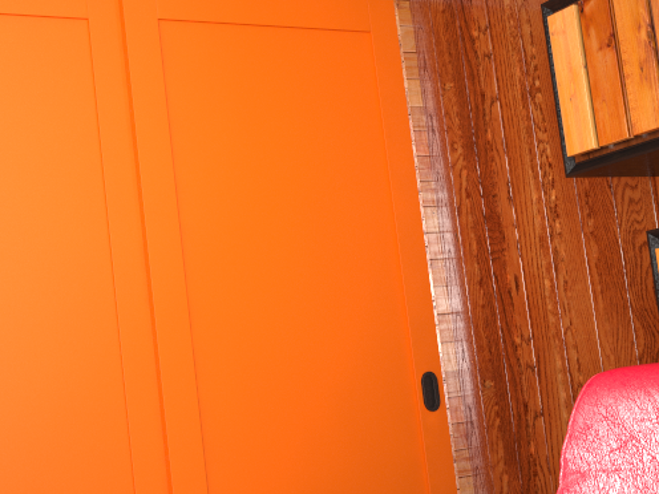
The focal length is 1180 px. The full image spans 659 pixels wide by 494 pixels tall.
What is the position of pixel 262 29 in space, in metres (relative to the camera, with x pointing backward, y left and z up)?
(-3.25, 0.19, 0.60)

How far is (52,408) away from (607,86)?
4.81 ft

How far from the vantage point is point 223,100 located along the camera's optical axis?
10.3 ft

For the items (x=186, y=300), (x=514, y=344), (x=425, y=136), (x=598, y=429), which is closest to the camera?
(x=598, y=429)

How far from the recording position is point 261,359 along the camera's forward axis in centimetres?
308

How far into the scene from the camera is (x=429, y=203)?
11.3 feet

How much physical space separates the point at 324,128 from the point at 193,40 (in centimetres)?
45

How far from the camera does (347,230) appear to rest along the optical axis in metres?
3.29

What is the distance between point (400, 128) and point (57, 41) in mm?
1026

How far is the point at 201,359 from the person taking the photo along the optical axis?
2.99m

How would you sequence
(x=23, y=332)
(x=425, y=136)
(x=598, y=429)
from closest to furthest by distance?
(x=598, y=429)
(x=23, y=332)
(x=425, y=136)

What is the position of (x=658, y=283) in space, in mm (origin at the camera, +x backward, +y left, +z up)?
(-2374, -651, -73)

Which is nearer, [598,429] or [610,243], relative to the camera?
[598,429]

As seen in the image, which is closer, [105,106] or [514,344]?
[105,106]

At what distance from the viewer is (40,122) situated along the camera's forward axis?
9.48 ft

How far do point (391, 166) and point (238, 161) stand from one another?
1.60 feet

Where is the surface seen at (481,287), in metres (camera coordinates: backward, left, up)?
(-3.29, -0.42, -0.11)

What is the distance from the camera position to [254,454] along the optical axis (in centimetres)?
302

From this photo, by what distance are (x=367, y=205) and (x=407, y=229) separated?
0.46 feet

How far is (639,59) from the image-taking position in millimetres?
2365

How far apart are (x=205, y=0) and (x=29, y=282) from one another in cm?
91

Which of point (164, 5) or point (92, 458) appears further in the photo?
point (164, 5)

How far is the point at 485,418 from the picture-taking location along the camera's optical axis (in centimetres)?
330
